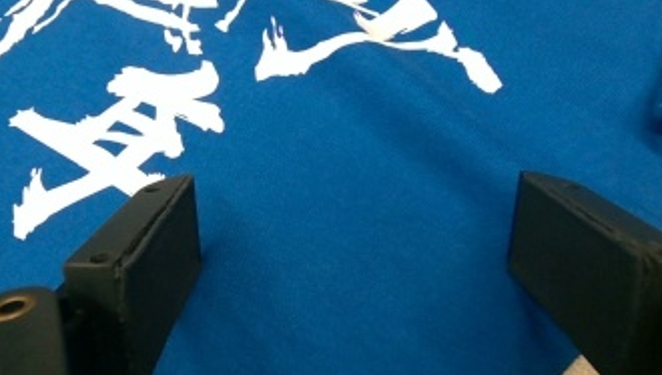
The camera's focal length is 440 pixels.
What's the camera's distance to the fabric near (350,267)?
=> 10.5 centimeters
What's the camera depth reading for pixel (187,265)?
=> 8.4 centimeters
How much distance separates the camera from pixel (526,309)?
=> 9.2 centimeters
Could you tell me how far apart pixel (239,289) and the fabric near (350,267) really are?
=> 2.6 centimeters
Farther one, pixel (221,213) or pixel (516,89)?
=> pixel (516,89)
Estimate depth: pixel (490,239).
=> 10.8 centimeters
